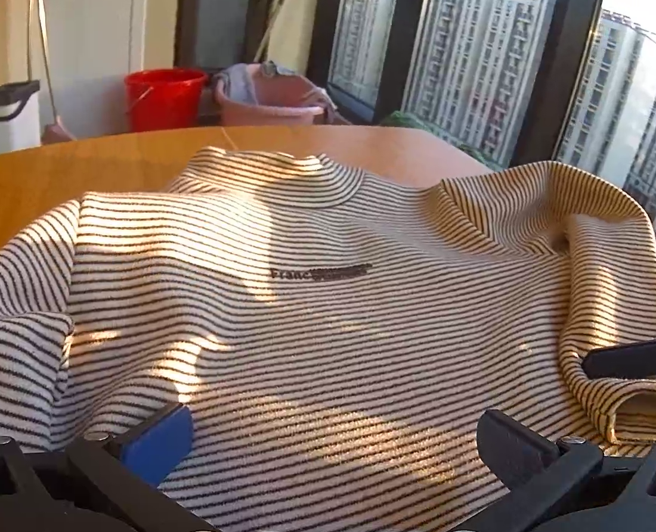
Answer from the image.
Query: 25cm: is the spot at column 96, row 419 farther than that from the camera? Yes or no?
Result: No
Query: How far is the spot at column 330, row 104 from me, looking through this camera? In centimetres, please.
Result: That's 157.6cm.
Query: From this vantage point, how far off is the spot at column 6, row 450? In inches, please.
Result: I'd estimate 2.9in.
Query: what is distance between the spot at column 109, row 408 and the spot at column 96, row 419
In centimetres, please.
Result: Best guess: 0.5cm.
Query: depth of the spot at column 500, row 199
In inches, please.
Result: Its depth is about 11.2in.
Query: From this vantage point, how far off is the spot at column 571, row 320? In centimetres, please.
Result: Its depth is about 21.2cm.
